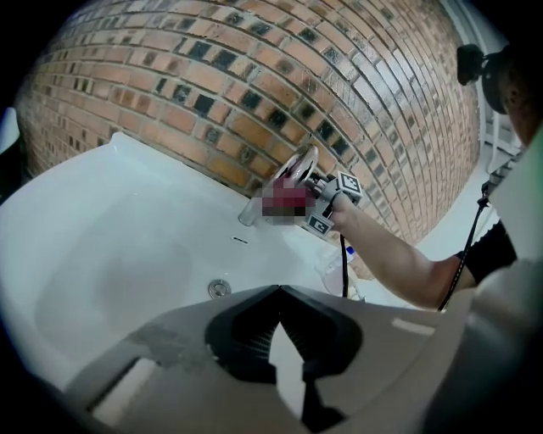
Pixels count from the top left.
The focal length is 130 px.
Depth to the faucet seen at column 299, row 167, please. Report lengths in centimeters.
16.9 centimeters
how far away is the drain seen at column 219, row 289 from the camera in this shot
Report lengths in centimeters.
30.8 centimeters
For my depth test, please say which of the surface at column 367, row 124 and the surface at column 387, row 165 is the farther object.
The surface at column 387, row 165
